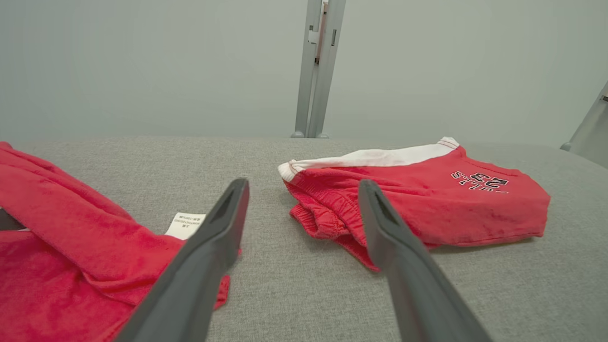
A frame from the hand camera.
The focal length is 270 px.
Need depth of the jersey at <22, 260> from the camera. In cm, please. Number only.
15.9
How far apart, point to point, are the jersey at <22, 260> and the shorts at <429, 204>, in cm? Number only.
29.6
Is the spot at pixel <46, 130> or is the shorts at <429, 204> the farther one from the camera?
spot at pixel <46, 130>
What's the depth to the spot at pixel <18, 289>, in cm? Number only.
15.4
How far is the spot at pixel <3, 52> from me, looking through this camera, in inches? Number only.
20.1
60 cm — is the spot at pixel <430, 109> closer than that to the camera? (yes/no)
No.
